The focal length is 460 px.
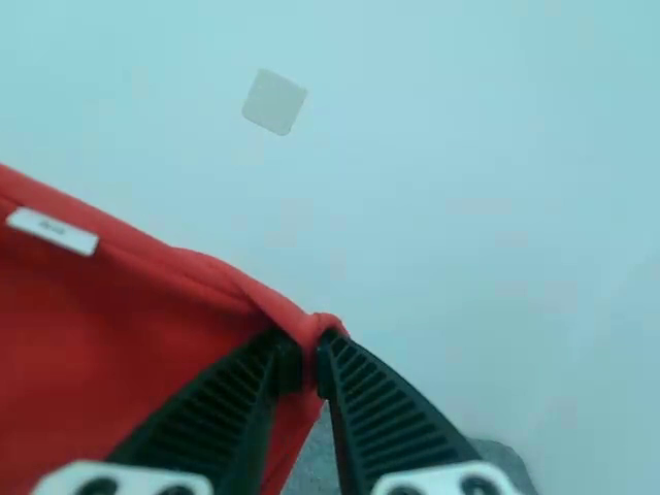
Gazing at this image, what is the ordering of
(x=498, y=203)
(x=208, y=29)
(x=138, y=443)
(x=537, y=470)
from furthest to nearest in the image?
(x=537, y=470), (x=498, y=203), (x=208, y=29), (x=138, y=443)

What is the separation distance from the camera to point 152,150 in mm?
557

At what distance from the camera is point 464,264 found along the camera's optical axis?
0.65 m

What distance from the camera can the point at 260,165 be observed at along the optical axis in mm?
575

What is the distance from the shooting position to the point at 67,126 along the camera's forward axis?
0.54 metres

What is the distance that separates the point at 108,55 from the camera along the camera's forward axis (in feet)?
1.69

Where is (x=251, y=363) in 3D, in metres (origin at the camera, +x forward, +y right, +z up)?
(0.113, -0.022, -0.028)

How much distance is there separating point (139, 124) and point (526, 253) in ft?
1.73

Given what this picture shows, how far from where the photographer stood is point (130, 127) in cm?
54.6

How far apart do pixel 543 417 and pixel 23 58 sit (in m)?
0.86

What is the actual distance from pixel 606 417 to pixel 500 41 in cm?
53.0

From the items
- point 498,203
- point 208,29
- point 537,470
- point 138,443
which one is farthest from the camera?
point 537,470

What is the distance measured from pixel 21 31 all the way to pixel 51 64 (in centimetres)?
4.3

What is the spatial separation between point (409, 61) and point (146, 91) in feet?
1.00

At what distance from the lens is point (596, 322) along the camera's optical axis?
69.9cm

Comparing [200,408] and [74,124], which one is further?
[74,124]

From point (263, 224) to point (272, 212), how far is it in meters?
0.02

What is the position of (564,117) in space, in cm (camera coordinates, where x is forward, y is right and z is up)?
(58.2, 28.0, 16.4)

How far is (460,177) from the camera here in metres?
0.60

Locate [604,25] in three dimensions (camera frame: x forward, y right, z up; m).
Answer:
(0.549, 0.313, 0.264)

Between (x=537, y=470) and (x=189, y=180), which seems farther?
(x=537, y=470)

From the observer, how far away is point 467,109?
56.9cm

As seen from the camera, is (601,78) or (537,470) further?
(537,470)
